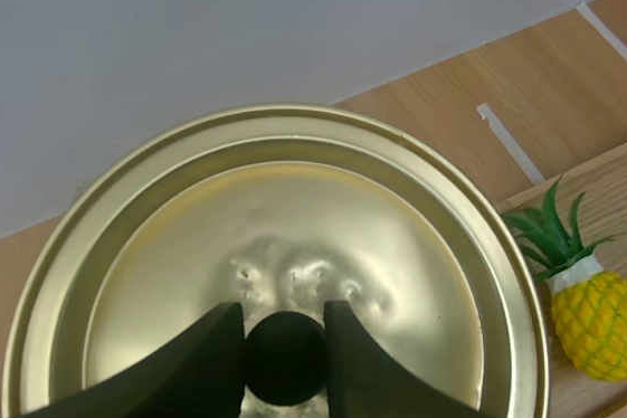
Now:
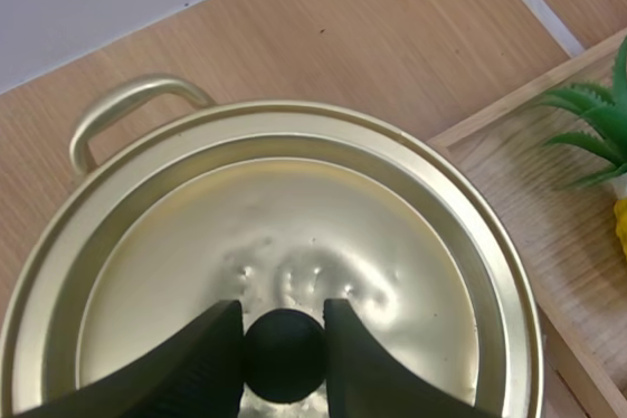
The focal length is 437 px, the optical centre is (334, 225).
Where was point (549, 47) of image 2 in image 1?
[518, 176]
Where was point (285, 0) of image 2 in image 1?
hidden
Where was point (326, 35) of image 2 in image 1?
hidden
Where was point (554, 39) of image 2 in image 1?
[523, 171]
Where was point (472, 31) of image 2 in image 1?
[461, 162]
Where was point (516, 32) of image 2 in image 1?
[494, 164]
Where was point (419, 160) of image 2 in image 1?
moved
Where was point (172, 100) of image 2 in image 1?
hidden
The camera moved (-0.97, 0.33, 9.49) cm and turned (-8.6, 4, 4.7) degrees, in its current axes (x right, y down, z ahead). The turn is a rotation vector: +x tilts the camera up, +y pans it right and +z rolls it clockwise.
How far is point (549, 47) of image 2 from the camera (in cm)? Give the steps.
Same point in image 1: (518, 176)
Lens distortion: small
With the camera's turn undone = (518, 176) rotated by (8.6, -4, -4.7) degrees = (481, 96)
Parallax in x = 481 − 549 = -68 px
Pixels from centre = 481 − 334 = 147 px
Depth = (focal length × move right − pixels from centre × move ahead) ÷ parallax = (437 × (-0.97) − 147 × 9.49) ÷ (-68) = (-423.89 − 1395.03) ÷ (-68) = -1818.92 ÷ (-68) = 26.7 cm
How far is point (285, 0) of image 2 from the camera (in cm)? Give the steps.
Same point in image 1: hidden, so can't triangulate
Depth ≈ 26.1 cm
